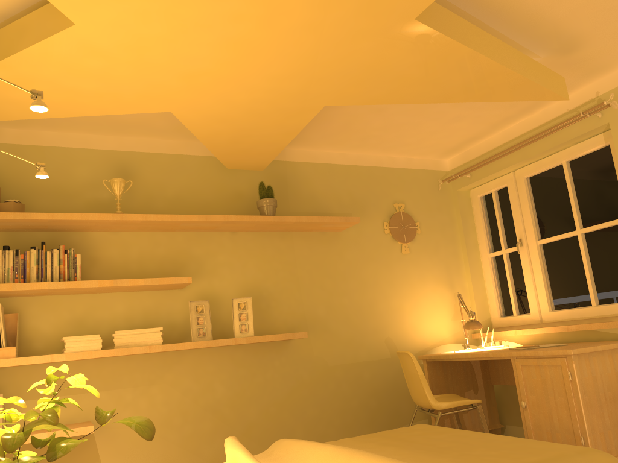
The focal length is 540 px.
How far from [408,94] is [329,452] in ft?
6.10

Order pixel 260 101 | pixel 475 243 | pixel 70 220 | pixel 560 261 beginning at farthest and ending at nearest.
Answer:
pixel 475 243
pixel 560 261
pixel 70 220
pixel 260 101

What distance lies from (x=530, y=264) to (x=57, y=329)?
3.42 m

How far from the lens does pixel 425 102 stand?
3.01 meters

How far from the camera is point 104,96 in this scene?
101 inches

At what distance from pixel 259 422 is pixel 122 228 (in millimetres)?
1583

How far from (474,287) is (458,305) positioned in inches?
8.3

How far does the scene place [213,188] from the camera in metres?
3.86

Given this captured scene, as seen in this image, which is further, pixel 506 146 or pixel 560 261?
pixel 506 146

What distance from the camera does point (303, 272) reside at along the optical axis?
13.2ft

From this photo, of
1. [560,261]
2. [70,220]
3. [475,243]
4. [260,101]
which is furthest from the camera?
[475,243]

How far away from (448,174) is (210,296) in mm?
2467

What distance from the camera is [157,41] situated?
2181 millimetres

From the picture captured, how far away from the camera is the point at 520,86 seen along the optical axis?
2.93 metres

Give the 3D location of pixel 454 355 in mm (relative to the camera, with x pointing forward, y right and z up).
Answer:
(3767, 1022, -873)

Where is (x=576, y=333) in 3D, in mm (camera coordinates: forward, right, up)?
(3686, 1843, -700)

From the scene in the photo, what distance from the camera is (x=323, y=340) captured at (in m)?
3.95

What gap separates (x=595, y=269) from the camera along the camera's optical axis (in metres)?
3.72

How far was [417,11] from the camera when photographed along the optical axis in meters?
2.16

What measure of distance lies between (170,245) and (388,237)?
178 centimetres

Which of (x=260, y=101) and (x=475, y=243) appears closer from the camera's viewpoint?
(x=260, y=101)

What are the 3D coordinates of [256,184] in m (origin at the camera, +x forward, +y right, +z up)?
(4.01, -0.40, 0.35)

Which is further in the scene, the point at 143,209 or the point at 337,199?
the point at 337,199
